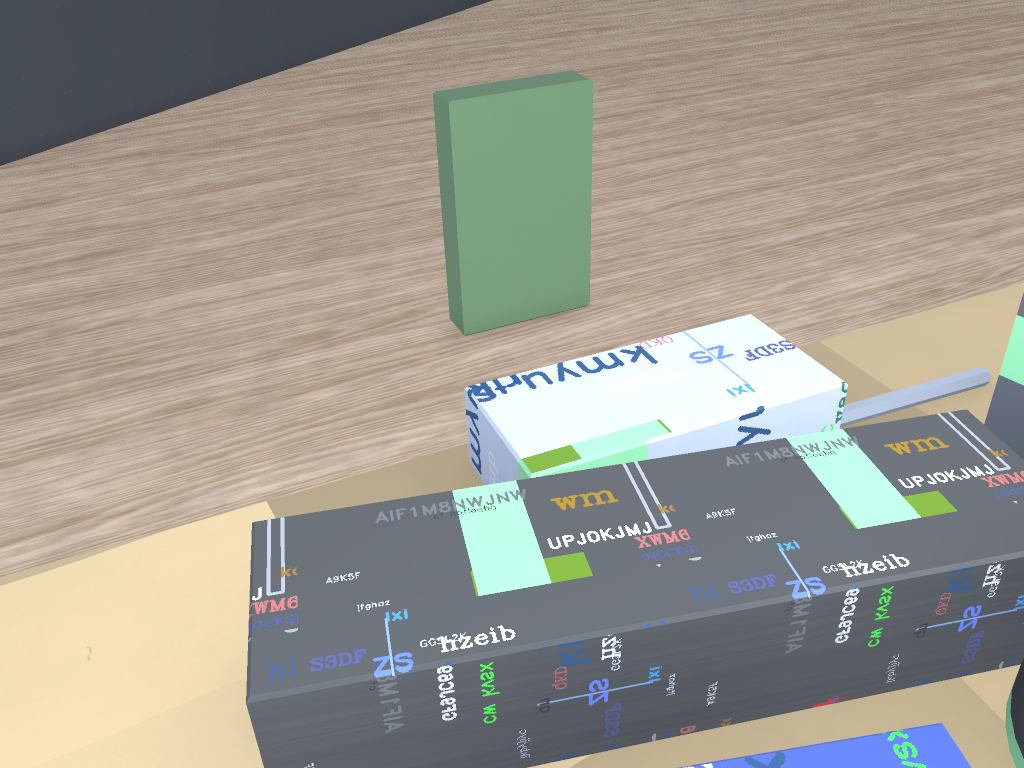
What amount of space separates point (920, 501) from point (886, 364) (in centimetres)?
12.2

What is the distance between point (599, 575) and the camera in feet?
0.595

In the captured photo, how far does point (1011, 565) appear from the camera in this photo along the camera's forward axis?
184 millimetres

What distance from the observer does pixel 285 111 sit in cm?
292.4

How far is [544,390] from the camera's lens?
253 mm

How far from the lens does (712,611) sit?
0.567 feet

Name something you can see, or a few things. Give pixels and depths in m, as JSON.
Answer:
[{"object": "box", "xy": [651, 402], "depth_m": 0.246}]

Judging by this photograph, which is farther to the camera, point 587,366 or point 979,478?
point 587,366

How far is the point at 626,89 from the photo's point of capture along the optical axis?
3.018m

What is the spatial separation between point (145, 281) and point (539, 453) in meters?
1.876

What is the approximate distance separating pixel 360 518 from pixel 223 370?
149.8 cm

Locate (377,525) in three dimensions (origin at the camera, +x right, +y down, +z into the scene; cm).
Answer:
(-2.8, 3.0, 19.5)

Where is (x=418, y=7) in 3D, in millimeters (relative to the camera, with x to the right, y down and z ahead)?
(-391, -1575, 3896)

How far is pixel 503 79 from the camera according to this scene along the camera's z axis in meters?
3.165

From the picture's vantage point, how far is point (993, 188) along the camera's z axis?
2214mm

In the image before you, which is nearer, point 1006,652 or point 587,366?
point 1006,652

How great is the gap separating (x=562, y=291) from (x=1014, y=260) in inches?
37.03

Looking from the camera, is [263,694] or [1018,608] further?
[1018,608]
